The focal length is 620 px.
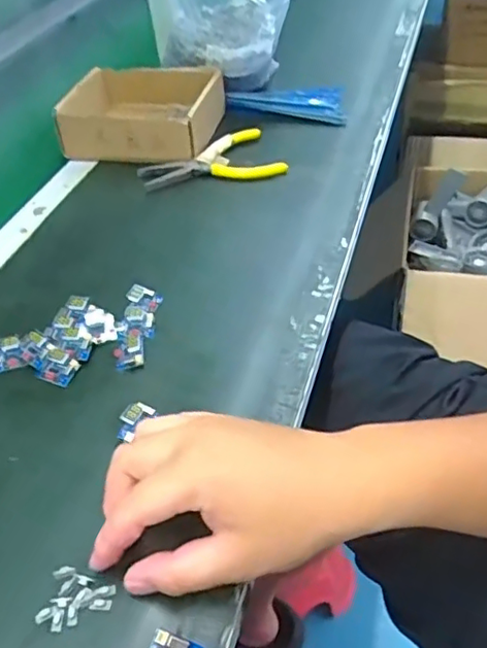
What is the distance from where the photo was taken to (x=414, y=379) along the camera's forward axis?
0.510 meters

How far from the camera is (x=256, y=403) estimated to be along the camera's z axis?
16.87 inches

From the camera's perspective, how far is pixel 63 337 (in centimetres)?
47.3

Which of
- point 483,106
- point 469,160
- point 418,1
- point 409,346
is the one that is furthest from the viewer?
point 483,106

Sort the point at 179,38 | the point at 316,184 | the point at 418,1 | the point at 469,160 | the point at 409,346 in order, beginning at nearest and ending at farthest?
the point at 409,346 < the point at 316,184 < the point at 179,38 < the point at 418,1 < the point at 469,160

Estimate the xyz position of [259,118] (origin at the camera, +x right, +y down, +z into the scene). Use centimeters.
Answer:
(2.0, -25.5, 76.4)

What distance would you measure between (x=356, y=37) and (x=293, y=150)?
777 mm

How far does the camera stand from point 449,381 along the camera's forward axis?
50.6cm

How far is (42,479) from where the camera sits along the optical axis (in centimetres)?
39.4

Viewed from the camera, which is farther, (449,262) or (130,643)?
(449,262)

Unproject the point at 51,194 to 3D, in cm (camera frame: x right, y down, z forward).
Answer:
(-21.0, -14.2, 67.1)

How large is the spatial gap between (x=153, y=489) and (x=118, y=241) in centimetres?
32.6

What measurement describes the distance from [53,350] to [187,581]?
0.220 m

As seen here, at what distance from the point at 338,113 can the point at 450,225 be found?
0.596 metres

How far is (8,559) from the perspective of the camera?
0.356 metres

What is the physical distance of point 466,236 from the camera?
1.199 meters

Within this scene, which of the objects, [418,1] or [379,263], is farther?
[379,263]

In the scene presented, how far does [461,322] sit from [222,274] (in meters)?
0.594

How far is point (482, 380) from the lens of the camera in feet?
1.662

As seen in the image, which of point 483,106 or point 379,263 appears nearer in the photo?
point 379,263

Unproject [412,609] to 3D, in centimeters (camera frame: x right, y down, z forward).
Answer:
(13.3, 22.5, 49.0)

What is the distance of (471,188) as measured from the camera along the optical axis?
4.177ft

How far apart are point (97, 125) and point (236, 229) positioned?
0.223 metres
